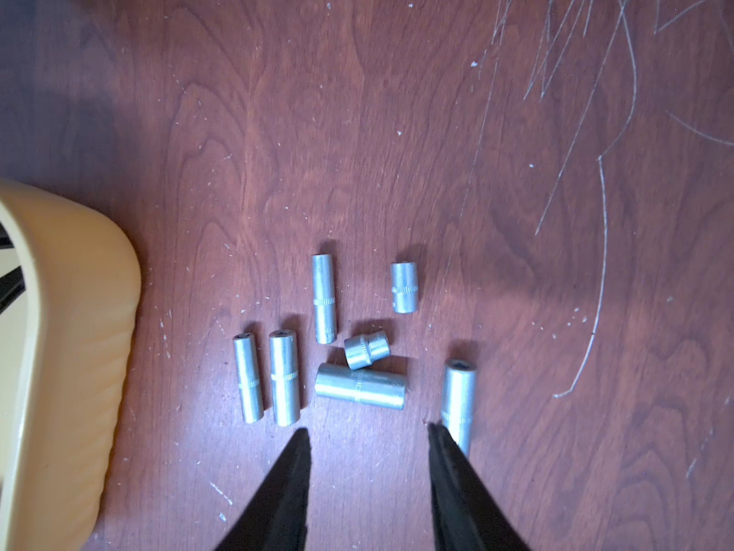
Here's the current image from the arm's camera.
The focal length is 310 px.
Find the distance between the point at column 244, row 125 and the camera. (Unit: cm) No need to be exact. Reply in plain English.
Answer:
The camera is 17 cm from the point at column 244, row 125.
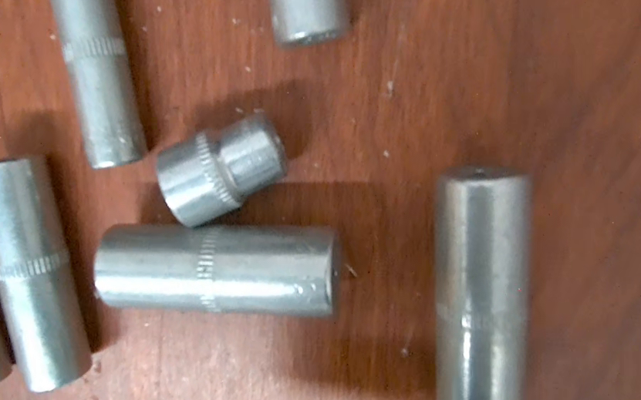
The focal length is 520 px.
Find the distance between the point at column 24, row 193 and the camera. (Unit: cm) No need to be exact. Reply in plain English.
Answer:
The camera is 11 cm from the point at column 24, row 193.
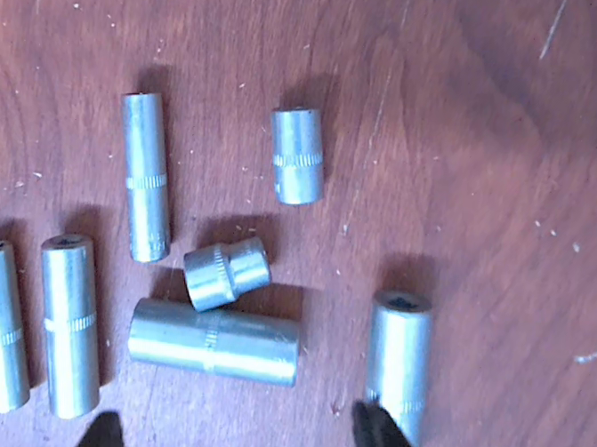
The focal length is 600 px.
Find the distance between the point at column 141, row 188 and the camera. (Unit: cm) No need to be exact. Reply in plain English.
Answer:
The camera is 17 cm from the point at column 141, row 188.
